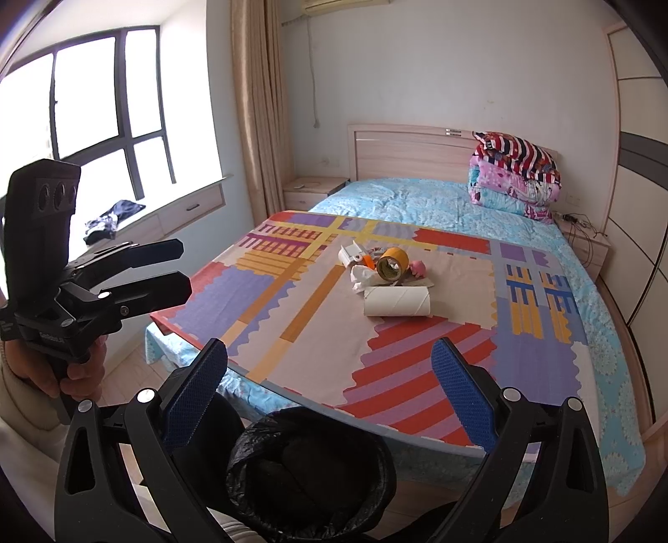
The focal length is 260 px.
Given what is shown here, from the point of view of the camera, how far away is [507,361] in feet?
0.908

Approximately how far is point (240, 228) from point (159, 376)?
128.0 cm

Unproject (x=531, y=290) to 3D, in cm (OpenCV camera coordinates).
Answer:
(37.0, 3.3, 37.6)

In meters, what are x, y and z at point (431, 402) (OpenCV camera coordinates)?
(0.114, 0.151, 0.258)

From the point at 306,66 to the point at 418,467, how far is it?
2.697 m

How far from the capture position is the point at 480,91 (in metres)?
1.334

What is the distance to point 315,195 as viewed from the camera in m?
2.022

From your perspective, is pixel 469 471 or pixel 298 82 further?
pixel 298 82

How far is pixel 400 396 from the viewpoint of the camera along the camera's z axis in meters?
0.271

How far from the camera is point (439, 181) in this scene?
188.8 centimetres

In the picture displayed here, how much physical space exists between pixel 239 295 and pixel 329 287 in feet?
0.552

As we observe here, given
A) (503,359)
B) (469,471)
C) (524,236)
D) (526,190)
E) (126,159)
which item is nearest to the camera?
(503,359)

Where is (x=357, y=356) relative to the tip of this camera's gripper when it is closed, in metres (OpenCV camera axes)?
(0.029, 0.074, 0.198)

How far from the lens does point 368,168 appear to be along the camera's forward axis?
211.6 cm

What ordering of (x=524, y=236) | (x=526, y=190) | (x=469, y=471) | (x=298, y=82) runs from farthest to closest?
(x=298, y=82), (x=526, y=190), (x=524, y=236), (x=469, y=471)

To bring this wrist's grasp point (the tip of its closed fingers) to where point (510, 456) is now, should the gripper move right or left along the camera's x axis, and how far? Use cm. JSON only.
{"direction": "right", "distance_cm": 4.3}

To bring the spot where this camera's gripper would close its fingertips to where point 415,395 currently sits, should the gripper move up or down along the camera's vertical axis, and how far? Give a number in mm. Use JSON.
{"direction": "down", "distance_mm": 108}

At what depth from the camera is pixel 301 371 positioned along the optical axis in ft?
1.030

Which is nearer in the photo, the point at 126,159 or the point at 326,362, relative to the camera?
the point at 326,362

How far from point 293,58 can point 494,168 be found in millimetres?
1996

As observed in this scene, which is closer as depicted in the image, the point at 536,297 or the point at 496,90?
the point at 536,297

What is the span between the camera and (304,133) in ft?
7.154

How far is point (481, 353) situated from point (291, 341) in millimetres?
270

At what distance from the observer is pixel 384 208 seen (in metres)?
1.457

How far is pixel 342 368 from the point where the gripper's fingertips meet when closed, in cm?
20.4

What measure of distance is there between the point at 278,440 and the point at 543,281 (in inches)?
22.25

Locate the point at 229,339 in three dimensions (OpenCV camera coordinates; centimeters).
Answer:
(-16.2, 10.3, 36.6)
